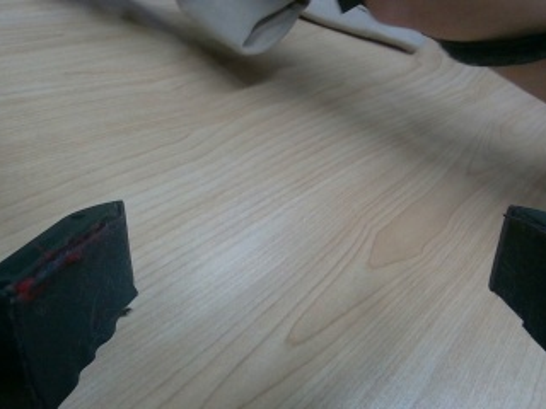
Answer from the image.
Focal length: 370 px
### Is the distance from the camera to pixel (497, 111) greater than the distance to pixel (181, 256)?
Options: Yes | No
Yes

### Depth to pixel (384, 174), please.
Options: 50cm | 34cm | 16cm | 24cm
24cm

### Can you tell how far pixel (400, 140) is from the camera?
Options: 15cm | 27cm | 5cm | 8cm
27cm

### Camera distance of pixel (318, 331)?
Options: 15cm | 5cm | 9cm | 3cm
15cm

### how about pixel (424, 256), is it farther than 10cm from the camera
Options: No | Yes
Yes

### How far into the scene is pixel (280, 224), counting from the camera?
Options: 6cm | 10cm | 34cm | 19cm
19cm

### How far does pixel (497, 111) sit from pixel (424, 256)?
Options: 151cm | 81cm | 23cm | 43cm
23cm

